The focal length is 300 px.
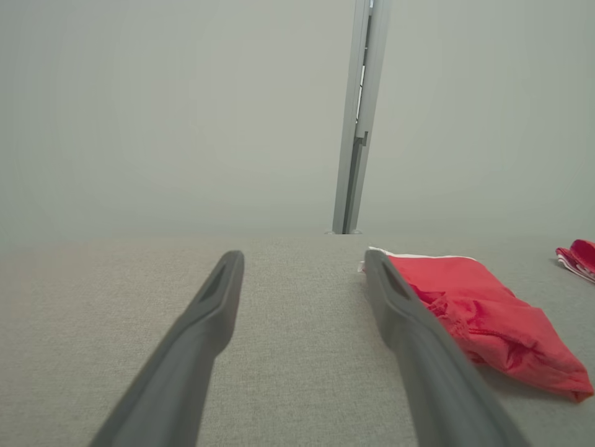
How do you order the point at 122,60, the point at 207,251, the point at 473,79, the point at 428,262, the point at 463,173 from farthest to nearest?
the point at 463,173 > the point at 473,79 > the point at 122,60 > the point at 207,251 > the point at 428,262

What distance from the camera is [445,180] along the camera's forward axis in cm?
78.5

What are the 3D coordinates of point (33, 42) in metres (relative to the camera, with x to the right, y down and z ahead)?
(-0.498, -0.341, 0.578)

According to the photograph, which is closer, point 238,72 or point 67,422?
point 67,422

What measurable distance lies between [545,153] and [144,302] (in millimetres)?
978

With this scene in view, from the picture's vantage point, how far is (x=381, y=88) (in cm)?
68.4

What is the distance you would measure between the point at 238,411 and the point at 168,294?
16.0cm

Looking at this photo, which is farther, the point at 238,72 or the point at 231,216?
the point at 231,216

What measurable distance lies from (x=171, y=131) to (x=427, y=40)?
1.918 ft

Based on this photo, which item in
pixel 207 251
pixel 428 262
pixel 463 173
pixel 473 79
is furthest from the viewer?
pixel 463 173

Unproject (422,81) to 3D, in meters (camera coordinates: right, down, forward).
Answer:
(0.282, -0.321, 0.684)

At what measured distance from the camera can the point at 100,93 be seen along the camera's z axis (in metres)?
0.63

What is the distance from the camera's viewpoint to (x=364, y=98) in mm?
692

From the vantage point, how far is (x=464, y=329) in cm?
20.2

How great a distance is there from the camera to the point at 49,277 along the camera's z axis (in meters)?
0.35

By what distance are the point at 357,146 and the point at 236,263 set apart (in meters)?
0.69

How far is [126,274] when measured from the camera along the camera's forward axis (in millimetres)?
359

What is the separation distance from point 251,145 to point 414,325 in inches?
26.59

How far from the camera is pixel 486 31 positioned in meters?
0.65

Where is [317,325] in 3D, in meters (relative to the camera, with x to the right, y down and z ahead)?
(0.019, 0.097, 0.284)

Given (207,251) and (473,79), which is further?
(473,79)

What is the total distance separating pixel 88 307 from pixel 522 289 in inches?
19.05

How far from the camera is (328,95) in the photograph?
2.224ft
